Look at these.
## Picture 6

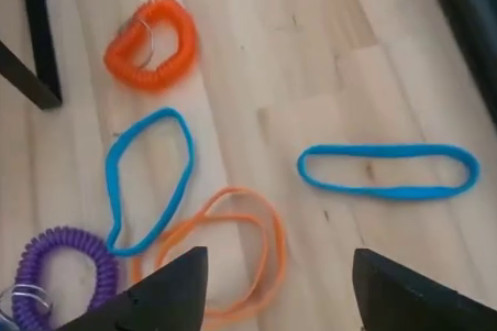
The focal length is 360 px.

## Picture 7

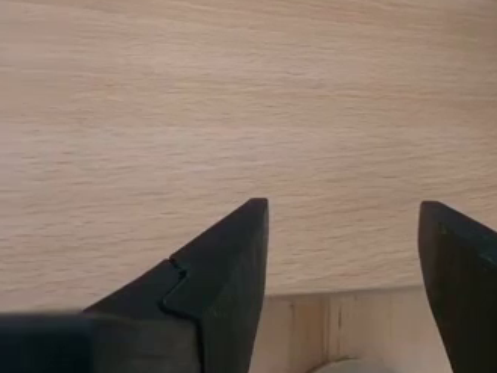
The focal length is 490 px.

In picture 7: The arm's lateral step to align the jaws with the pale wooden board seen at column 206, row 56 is 5.1 cm to the left.
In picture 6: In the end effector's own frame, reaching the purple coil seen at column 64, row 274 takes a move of 9.7 cm to the left, 3.3 cm down and 4.4 cm forward.
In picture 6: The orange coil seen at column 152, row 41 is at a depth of 19.1 cm.
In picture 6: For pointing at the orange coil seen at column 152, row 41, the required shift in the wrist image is up.
